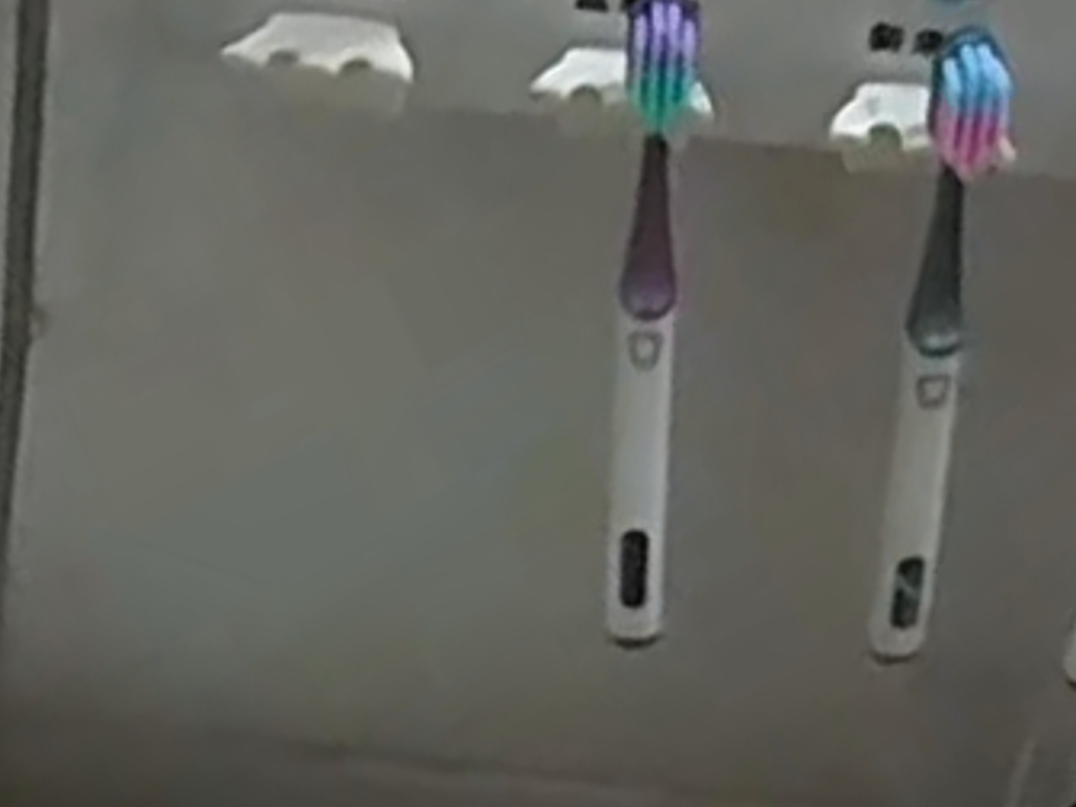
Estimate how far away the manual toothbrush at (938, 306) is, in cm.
46.4
